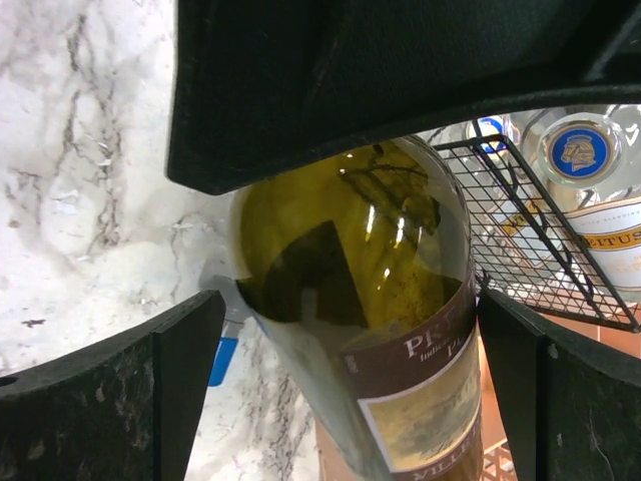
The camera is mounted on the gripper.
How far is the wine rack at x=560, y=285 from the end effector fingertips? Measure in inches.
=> 8.9 inches from the fingertips.
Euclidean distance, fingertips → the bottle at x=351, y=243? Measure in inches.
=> Distance is 1.8 inches.
